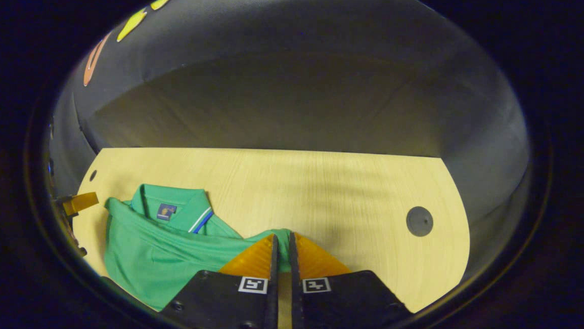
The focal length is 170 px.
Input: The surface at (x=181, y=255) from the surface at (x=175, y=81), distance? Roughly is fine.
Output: 247 millimetres.
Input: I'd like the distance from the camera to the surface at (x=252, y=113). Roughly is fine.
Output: 201 millimetres.
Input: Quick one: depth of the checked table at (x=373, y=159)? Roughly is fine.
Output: Can't see any checked table.
